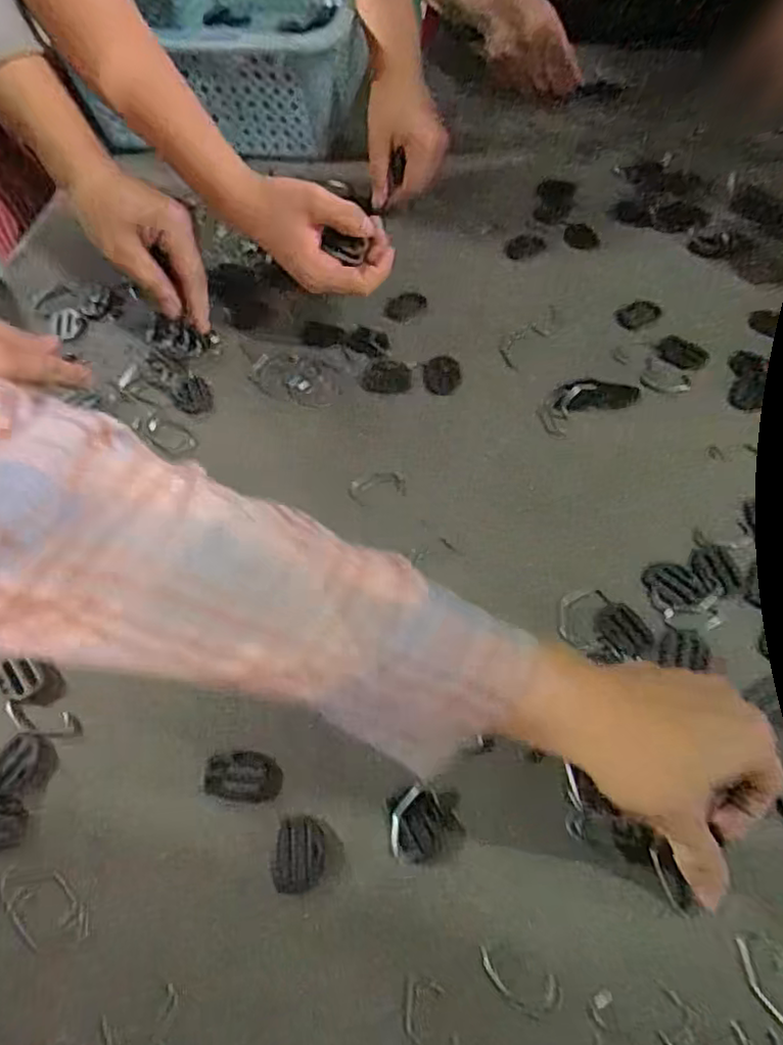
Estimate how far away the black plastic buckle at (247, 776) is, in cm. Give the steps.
Opposite edges: (203, 776), (283, 776)
True size ≈ 4.2 cm
Apparent size = 283 − 203 = 80 px
Focal length ≈ 650 px
Distance = focal length × true size / apparent size = 650 × 4.2 / 80 = 34.1 cm
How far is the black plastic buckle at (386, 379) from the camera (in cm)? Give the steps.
Opposite edges: (360, 377), (412, 377)
True size ≈ 3.8 cm
Apparent size = 412 − 360 = 52 px
Distance = focal length × true size / apparent size = 650 × 3.8 / 52 = 47.5 cm
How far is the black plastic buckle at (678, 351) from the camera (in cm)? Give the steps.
Opposite edges: (659, 342), (705, 365)
True size ≈ 3.8 cm
Apparent size = √((705 − 659)² + (365 − 342)²) = 51 px
Distance = focal length × true size / apparent size = 650 × 3.8 / 51 = 48.4 cm
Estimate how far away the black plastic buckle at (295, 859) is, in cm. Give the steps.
Opposite edges: (308, 814), (291, 895)
True size ≈ 4.1 cm
Apparent size = √((308 − 291)² + (895 − 814)²) = 83 px
Distance = focal length × true size / apparent size = 650 × 4.1 / 83 = 32.1 cm
